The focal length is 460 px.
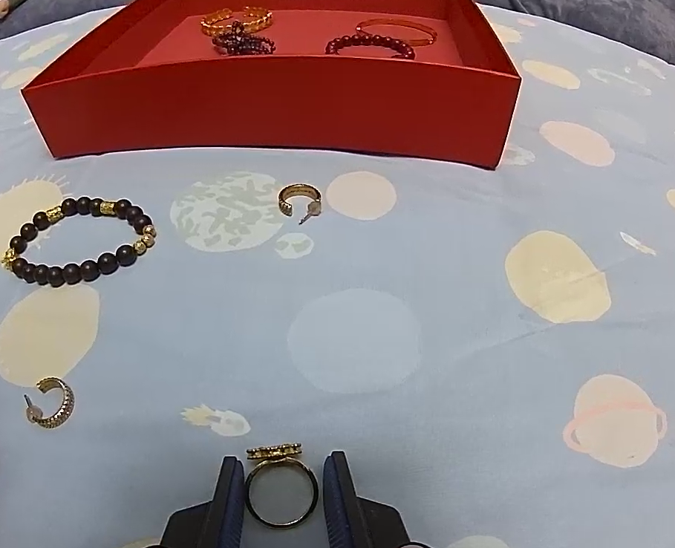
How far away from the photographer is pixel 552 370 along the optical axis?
5.60 inches

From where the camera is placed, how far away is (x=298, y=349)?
5.75 inches

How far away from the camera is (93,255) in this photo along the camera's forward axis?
0.174 meters

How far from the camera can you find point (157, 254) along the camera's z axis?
17.3 cm

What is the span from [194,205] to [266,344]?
7.9 centimetres

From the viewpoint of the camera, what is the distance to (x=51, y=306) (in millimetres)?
156

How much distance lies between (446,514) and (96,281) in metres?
0.151

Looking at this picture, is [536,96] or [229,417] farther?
[536,96]

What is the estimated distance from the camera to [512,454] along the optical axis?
0.123 m

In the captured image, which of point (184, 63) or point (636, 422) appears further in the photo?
point (184, 63)

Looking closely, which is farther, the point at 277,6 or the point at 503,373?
the point at 277,6

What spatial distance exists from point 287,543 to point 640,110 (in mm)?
375

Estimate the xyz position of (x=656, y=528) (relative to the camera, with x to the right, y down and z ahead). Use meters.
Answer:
(0.107, 0.073, 0.105)

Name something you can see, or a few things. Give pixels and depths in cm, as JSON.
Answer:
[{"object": "blue planet-print cloth", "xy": [430, 321], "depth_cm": 15.4}]

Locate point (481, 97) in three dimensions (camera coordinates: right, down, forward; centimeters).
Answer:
(6.3, -7.8, 18.3)

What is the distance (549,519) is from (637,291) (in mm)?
109

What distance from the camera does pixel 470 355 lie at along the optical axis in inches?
5.74

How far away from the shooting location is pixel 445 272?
0.169 metres
